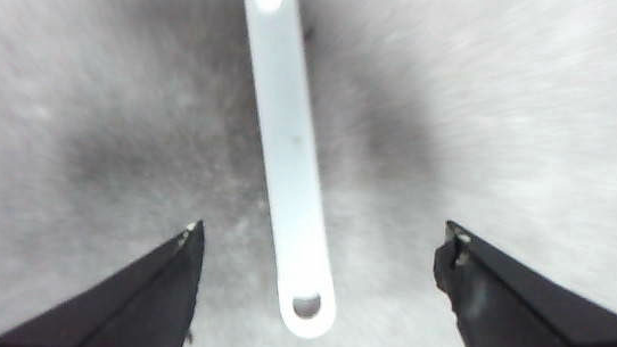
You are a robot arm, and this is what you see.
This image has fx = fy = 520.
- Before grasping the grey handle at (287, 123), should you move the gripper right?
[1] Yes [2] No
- [2]
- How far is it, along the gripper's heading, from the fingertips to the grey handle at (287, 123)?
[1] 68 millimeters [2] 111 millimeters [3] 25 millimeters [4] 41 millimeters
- [1]
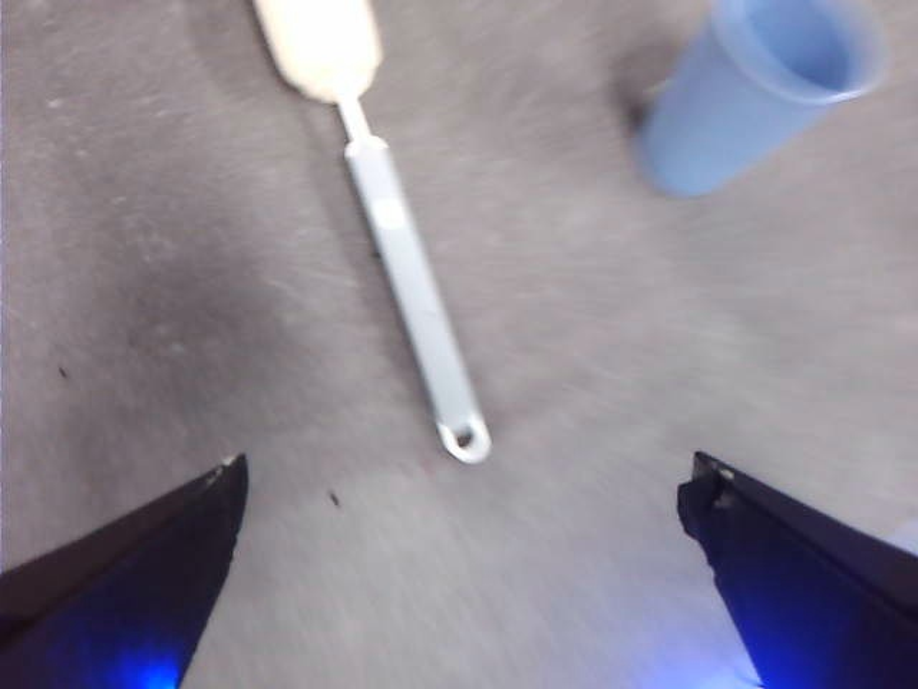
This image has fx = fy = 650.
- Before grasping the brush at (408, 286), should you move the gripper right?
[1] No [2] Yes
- [1]
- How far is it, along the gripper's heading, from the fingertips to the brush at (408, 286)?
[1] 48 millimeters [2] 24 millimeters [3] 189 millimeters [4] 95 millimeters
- [3]
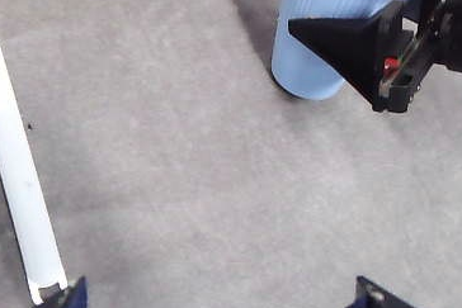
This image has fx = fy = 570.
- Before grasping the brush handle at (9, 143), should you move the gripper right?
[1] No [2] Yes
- [1]
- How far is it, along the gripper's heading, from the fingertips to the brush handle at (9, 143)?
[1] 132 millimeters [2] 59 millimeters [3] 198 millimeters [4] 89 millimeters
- [3]
